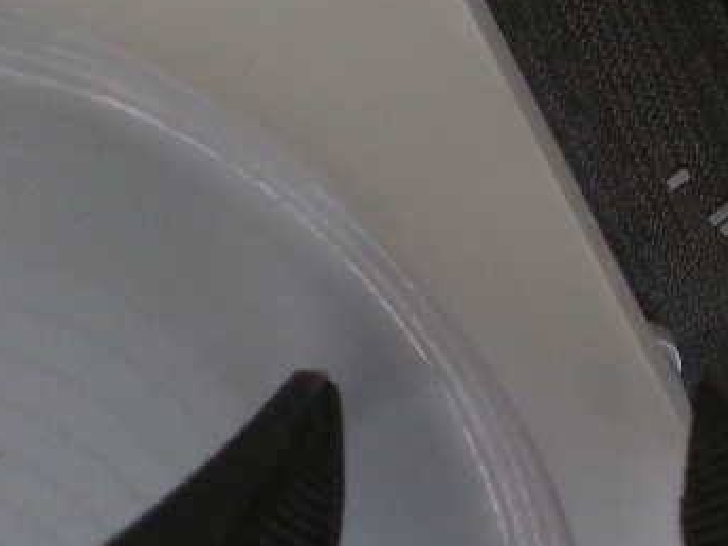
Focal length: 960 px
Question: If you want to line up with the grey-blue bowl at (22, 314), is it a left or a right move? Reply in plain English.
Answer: Hmm, left.

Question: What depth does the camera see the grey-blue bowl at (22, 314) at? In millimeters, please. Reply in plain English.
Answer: Approximately 148 mm.

